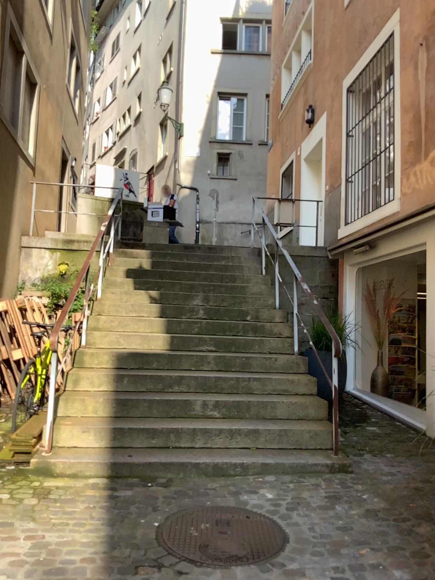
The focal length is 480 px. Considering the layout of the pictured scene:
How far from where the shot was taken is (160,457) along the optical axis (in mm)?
3621

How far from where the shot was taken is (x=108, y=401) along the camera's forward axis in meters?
4.21

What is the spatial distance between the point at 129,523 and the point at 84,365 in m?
2.27

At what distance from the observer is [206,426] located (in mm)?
4020

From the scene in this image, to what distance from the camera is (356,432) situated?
4633 millimetres

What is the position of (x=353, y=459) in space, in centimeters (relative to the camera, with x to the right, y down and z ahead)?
(109, 138, 388)

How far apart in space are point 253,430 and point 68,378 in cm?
181

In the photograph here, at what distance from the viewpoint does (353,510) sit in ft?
9.79

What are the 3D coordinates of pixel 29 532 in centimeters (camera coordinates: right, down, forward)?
(-102, 132, 260)

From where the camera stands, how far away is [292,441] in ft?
12.9

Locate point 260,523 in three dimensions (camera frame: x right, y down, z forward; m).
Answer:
(0.24, 1.36, 2.79)

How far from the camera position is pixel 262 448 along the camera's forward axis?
3.88 metres

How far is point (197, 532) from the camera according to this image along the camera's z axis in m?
2.67

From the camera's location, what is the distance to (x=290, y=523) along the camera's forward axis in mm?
2822

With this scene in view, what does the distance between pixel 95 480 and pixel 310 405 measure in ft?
6.56
